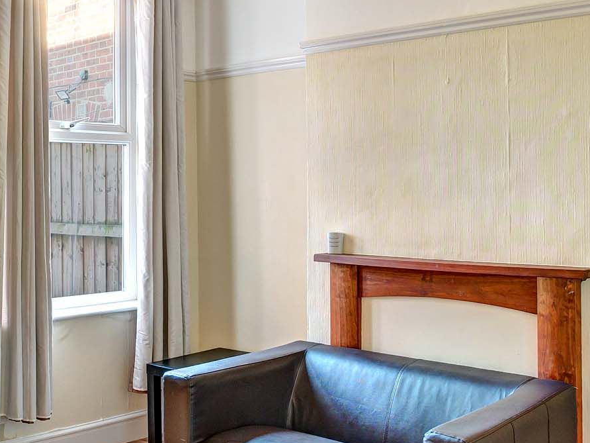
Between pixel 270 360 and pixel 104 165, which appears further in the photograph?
pixel 104 165

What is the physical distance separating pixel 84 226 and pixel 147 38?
111 cm

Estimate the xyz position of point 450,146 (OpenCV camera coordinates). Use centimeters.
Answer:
(65, -31, 367)

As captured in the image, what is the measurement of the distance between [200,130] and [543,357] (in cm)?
253

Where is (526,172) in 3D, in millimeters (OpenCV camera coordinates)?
(920, -185, 3468)

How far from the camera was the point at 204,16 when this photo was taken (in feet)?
16.2

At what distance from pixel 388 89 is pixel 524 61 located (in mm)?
614

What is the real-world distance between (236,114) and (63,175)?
3.55 ft

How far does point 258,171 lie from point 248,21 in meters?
0.86

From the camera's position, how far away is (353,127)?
3.96 meters

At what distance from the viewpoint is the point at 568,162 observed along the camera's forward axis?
3367mm

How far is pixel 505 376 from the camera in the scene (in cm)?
316

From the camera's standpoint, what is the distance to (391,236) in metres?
3.82

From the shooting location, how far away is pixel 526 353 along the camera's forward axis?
3434 mm

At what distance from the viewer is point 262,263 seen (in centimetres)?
464

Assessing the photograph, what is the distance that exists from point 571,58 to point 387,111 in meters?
0.81

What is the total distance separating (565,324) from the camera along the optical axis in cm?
327

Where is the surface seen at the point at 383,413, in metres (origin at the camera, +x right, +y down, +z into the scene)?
(0.35, 0.78, 3.25)

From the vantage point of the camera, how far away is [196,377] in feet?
10.2

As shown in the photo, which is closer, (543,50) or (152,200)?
(543,50)
